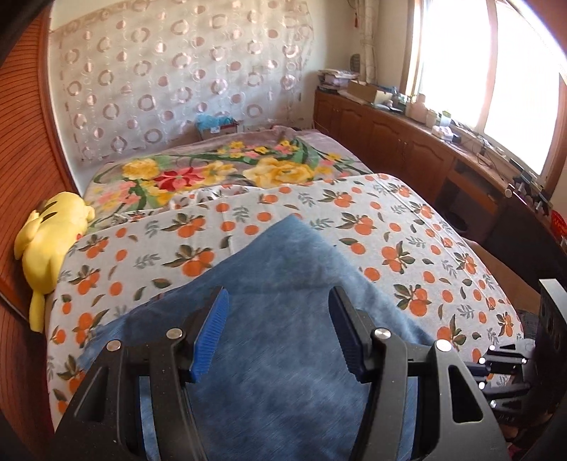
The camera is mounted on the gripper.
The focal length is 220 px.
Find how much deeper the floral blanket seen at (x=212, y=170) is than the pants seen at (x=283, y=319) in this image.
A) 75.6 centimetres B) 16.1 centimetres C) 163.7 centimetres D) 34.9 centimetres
A
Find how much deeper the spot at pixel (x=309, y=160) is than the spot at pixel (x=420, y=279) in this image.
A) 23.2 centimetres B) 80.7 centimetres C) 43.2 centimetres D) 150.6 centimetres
B
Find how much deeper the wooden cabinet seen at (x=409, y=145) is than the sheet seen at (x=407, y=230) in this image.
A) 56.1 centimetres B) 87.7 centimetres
B
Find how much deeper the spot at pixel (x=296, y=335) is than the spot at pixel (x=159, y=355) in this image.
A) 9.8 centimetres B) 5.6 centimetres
A
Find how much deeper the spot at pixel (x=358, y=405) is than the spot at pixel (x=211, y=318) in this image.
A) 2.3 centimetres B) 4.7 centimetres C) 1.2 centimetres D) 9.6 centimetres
A
